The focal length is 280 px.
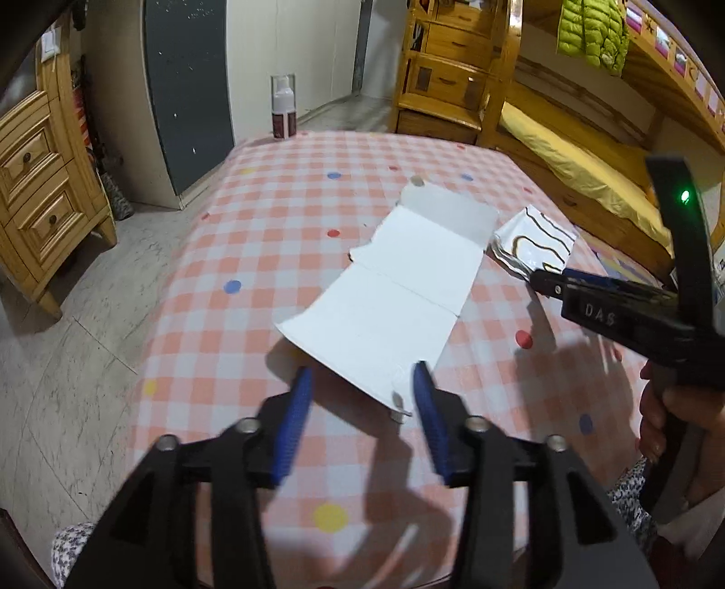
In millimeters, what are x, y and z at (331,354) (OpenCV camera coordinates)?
(-16, 24, 140)

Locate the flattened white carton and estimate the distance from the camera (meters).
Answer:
(399,290), 0.178 meters

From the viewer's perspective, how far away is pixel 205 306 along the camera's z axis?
0.159 m

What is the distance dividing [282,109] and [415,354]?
0.336 metres

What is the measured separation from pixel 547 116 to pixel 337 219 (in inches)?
89.37

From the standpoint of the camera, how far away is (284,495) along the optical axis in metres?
0.103

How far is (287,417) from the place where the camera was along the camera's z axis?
0.080m

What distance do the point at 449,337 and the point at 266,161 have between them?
0.275 metres

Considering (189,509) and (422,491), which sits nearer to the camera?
(189,509)

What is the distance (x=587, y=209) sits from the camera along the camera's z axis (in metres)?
1.024

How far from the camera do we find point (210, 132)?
0.820 metres

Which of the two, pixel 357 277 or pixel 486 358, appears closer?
pixel 486 358

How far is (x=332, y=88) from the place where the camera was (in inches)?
62.08

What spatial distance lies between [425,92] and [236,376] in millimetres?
1659

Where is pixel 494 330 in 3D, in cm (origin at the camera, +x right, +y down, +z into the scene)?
(8.7, 1.5, 16.8)

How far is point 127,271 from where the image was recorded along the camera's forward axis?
688 millimetres

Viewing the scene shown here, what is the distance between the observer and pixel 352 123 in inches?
60.05

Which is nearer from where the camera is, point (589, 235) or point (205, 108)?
point (205, 108)
